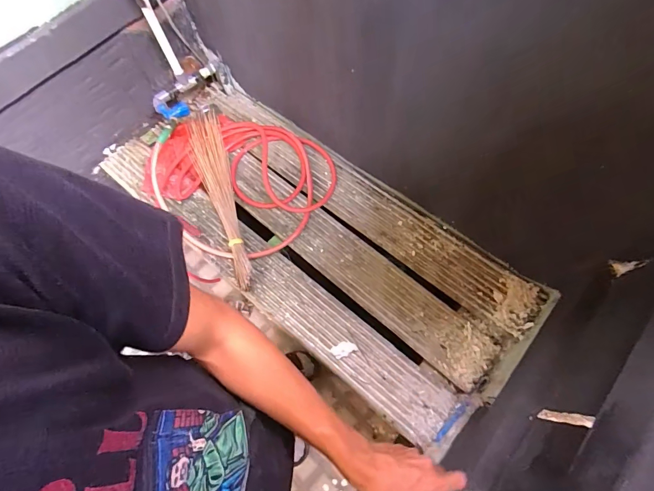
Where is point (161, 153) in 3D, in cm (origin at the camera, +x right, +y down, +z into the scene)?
(-50.4, -28.2, 110.4)

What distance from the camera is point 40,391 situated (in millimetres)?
165

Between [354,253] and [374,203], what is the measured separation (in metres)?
0.157

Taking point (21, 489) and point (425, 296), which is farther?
point (425, 296)

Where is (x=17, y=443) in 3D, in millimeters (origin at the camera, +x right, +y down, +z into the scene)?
(-129, 82, 151)

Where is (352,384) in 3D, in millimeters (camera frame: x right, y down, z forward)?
(61, 330, 858)

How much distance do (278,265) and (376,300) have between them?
0.907 ft

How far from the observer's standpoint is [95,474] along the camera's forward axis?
186mm

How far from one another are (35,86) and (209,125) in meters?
0.423

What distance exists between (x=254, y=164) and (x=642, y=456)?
1.025 metres

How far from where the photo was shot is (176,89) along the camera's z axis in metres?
1.043

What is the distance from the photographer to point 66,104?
0.930m

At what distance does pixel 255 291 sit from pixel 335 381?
0.985 feet

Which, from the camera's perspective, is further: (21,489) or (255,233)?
(255,233)

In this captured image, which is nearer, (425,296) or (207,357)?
(207,357)

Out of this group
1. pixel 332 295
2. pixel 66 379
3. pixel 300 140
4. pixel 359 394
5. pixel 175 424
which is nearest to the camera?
pixel 66 379

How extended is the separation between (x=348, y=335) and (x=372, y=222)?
312 millimetres

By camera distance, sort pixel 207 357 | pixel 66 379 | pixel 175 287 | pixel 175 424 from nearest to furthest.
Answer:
pixel 66 379 < pixel 175 424 < pixel 175 287 < pixel 207 357

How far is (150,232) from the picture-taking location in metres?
0.283

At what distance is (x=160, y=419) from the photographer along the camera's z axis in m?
0.246

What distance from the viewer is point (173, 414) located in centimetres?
26.0

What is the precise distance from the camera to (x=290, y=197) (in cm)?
104.5

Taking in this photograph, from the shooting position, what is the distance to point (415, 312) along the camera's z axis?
2.998ft
